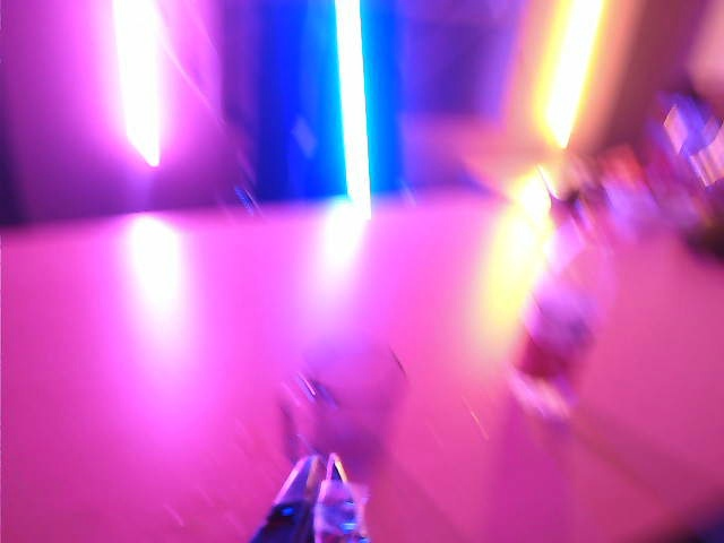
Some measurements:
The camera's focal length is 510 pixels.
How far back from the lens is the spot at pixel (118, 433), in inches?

19.5in.

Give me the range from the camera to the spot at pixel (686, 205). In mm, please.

1103mm.

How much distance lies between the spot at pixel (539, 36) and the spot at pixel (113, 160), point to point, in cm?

163.0cm.

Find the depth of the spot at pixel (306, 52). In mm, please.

1634mm.

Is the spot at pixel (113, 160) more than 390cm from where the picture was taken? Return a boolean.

False

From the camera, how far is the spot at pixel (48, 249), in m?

0.841m.

